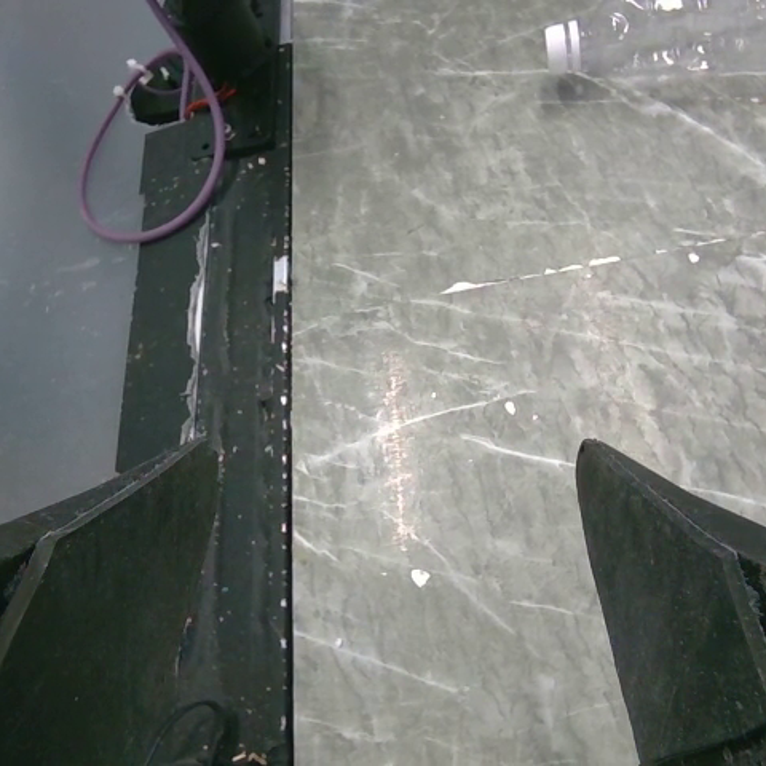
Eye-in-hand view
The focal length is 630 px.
Query: If the gripper moved right, as seen from its wrist camera, would that carry it toward the white cap located at (562, 35)?
[a] no
[b] yes
Result: [b]
Query: Pushing it away from the image centre, which direction does the white cap located at (562, 35) go: right or left?
[a] left
[b] right
Result: [b]
